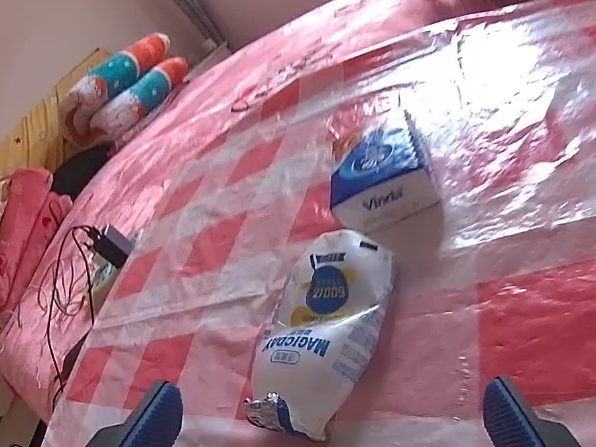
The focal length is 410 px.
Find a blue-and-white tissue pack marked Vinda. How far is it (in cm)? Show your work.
Position in the image: (386, 179)
Opposite edges: (329, 199), (424, 158)
Span in pixels = √((424 - 329)² + (199 - 158)²) = 103 px
Actual span ≈ 5.3 cm
Distance = focal length × actual span / span in pixels = 410 × 5.3 / 103 = 21.1 cm
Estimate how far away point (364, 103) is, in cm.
32.2
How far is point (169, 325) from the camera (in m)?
0.268
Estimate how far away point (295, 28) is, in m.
1.378
